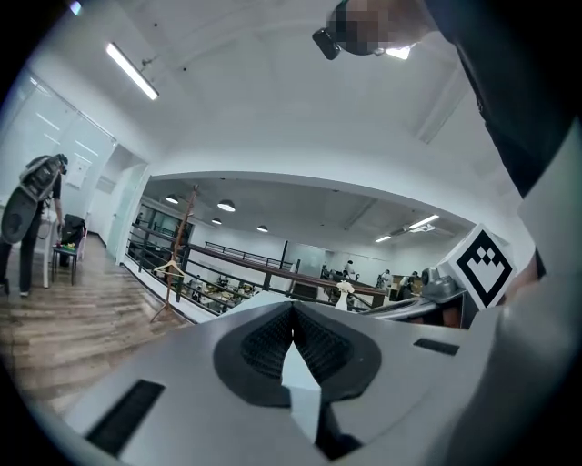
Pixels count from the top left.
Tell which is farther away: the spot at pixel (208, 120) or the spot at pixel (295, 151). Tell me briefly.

the spot at pixel (208, 120)

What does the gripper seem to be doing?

Holding a thin, pale, pointed piece

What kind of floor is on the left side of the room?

A wood-look plank floor

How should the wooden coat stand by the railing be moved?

Grip its upright pole firmly and keep it vertical so it doesn't tip over.

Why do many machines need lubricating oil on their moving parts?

Oil reduces friction between the parts, so they wear less and stay cooler.

